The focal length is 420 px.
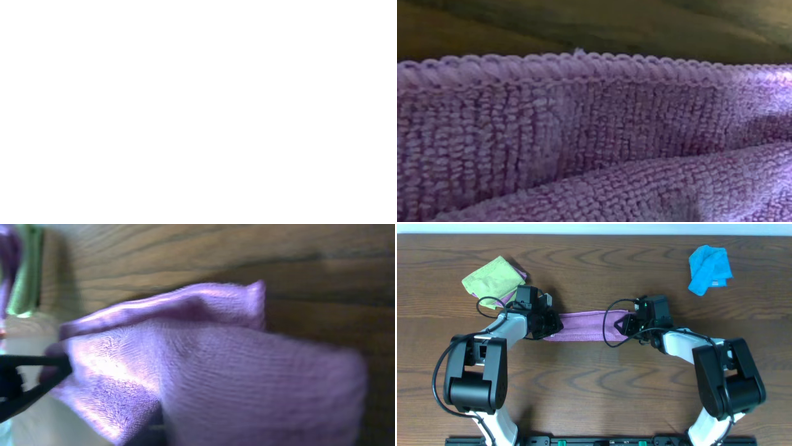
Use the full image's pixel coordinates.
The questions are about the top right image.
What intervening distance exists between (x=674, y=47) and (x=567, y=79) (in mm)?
26

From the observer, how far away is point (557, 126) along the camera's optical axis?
0.253 ft

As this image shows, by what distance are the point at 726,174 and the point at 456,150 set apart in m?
0.051

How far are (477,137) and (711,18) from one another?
0.054 metres

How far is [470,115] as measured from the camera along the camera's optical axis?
0.072m

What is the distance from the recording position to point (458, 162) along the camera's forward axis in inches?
2.84

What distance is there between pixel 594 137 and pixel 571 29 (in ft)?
0.068

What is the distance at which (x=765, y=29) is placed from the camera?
9.6 centimetres

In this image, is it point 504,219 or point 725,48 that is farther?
point 725,48

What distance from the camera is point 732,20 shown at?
92 millimetres

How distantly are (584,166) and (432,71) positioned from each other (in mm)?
30

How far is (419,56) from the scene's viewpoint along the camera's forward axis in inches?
2.80

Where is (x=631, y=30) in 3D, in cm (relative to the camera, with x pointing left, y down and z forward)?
(-0.8, -1.6, 8.4)

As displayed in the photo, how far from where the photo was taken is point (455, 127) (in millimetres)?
71

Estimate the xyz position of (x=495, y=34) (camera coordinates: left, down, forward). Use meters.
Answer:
(0.016, -0.013, 0.075)

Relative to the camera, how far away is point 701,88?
0.284 feet

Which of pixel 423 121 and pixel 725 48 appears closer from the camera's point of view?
pixel 423 121

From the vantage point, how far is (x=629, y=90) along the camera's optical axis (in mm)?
81

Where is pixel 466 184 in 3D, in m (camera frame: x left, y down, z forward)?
(0.020, 0.012, 0.073)
